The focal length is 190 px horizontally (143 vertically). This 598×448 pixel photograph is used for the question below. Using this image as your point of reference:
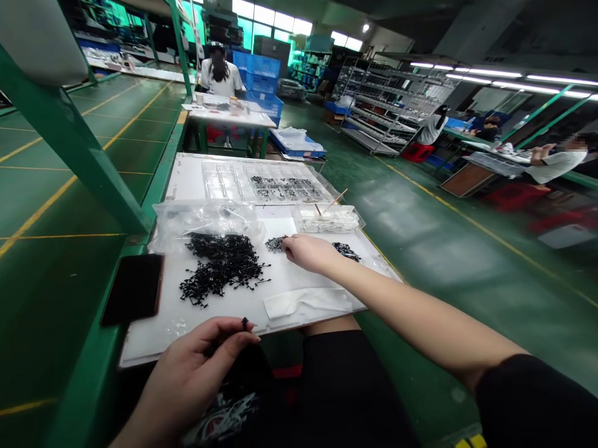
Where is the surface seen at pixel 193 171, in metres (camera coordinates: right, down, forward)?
(-0.408, -0.270, 0.724)

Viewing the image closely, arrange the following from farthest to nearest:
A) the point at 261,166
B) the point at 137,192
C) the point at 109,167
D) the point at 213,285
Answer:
1. the point at 261,166
2. the point at 137,192
3. the point at 213,285
4. the point at 109,167

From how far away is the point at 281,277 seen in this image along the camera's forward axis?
1.464 ft

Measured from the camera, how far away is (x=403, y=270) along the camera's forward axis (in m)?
1.67

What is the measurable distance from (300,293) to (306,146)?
1.58 metres

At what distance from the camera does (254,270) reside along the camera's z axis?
44.2 cm

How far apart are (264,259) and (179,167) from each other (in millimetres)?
614

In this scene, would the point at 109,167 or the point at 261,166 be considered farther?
the point at 261,166

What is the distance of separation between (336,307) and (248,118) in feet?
5.62

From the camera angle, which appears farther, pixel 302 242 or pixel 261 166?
pixel 261 166

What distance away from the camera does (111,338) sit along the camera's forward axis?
0.30 metres

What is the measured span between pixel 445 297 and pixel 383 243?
2.336ft

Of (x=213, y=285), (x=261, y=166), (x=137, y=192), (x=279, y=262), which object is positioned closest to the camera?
(x=213, y=285)

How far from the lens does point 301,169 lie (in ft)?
3.19

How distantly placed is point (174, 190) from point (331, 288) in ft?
2.04

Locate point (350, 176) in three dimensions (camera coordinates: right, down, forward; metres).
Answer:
(0.753, -0.939, 2.887)

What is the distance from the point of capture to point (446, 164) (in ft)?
13.51

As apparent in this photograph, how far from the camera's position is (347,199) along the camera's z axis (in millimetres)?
2334

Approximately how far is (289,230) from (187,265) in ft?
0.98

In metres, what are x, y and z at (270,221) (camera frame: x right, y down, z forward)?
(-0.092, -0.011, 0.603)

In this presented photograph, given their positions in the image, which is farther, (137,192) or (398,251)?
(398,251)

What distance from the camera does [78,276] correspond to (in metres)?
0.44

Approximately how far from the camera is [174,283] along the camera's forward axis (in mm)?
377
